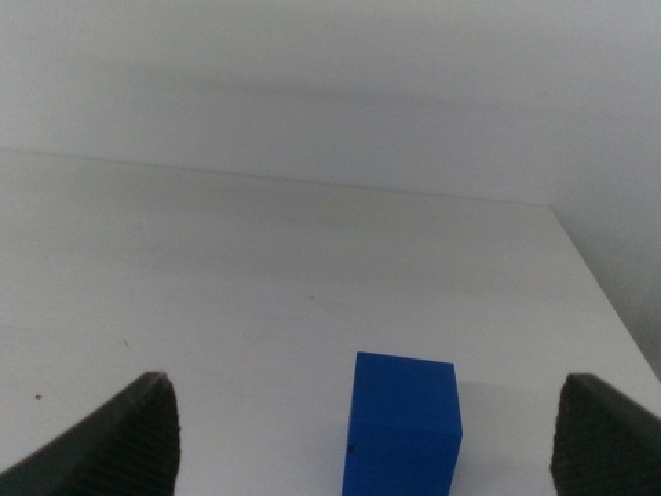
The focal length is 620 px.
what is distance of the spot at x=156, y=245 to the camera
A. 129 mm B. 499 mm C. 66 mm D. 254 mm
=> B
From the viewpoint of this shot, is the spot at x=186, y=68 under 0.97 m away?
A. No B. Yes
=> B
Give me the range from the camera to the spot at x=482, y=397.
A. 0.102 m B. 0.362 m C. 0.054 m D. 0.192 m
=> B
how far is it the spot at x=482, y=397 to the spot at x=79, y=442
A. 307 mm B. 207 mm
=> A
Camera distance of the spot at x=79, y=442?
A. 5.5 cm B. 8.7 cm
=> B
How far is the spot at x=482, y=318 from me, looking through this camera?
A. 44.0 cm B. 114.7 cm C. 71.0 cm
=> A
